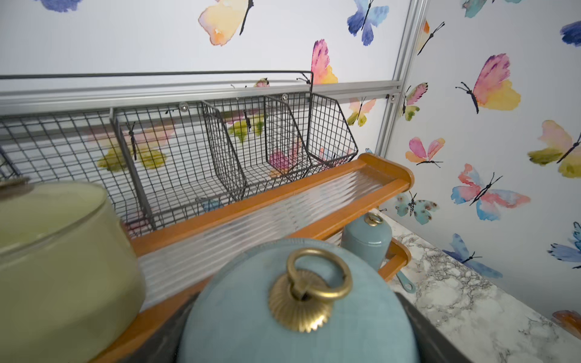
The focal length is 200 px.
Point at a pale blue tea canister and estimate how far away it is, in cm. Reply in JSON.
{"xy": [295, 303], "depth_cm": 6.5}
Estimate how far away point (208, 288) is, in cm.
7.8
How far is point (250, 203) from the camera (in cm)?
26.9
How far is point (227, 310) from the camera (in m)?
0.07
